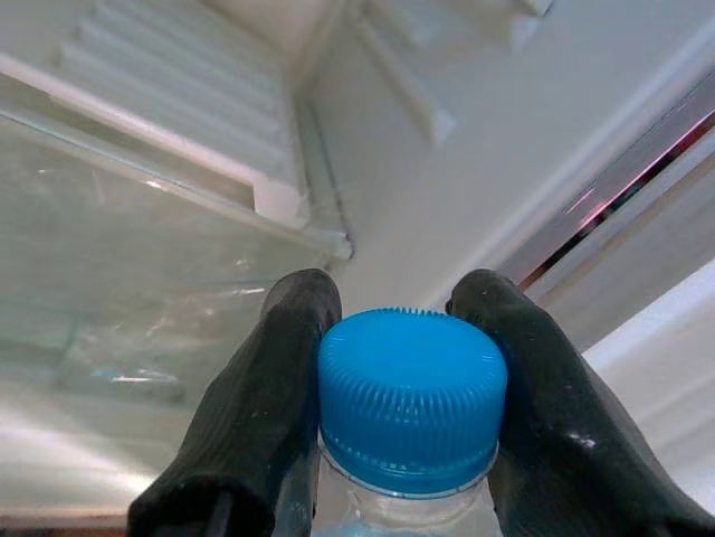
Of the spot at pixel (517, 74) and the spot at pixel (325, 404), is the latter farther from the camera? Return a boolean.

false

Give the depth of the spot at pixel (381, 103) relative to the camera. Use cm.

approximately 29.7 cm

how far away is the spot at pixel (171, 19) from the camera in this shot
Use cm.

approximately 29.1 cm

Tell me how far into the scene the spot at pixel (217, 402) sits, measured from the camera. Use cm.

approximately 6.0 cm

